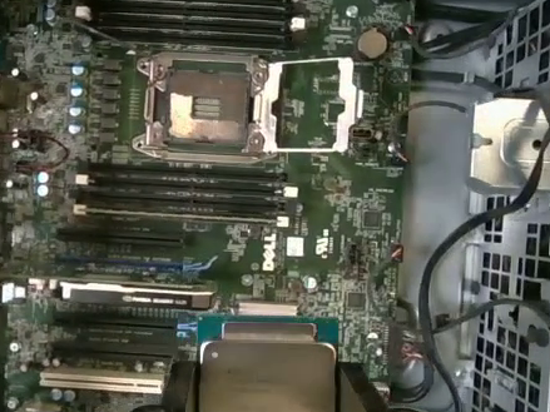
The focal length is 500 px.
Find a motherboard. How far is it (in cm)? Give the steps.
Position in the image: (207, 150)
Edge pixels: (3, 196), (400, 212)
Size in pixels = √((400 - 3)² + (212 - 196)²) = 397 px
Real size ≈ 28.6 cm
Distance from the camera = focal length · real size / size in pixels = 500 · 28.6 / 397 = 36.0 cm
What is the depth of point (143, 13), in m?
0.350
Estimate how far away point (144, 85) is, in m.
0.352
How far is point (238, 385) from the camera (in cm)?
15.6
